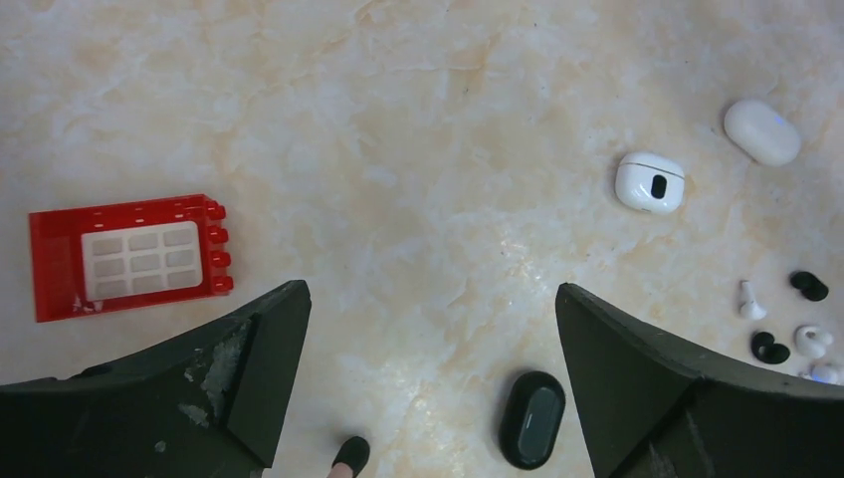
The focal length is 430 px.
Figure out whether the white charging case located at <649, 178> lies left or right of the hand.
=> right
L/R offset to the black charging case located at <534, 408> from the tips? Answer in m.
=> right 0.072
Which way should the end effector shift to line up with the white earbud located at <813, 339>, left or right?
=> right
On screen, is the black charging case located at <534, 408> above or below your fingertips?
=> below
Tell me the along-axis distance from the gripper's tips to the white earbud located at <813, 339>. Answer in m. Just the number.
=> 0.085
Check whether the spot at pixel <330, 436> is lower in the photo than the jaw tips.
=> yes
